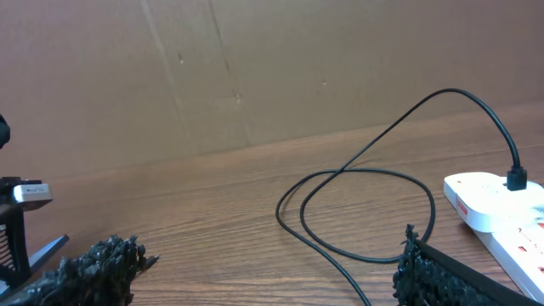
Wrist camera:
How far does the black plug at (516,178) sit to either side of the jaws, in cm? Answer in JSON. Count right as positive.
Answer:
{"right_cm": 23.0}
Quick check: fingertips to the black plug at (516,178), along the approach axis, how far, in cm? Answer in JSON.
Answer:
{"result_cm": 15.2}
